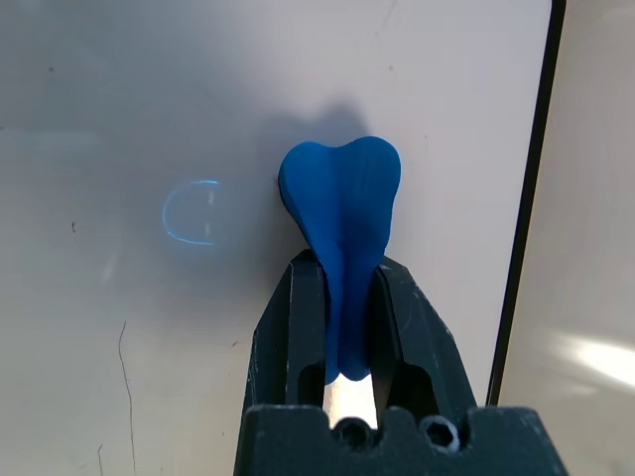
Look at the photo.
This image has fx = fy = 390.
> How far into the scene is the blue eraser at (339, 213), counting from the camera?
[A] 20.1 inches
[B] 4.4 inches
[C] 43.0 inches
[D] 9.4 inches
B
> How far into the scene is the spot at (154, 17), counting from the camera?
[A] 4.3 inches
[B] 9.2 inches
A
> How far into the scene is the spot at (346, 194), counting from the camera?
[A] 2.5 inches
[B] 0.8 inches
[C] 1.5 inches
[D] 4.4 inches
D
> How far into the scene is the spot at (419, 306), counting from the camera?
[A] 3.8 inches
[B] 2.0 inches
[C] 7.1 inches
A
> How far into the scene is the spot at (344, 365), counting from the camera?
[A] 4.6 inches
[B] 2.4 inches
A
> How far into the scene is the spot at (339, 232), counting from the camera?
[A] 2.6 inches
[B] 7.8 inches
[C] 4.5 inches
C
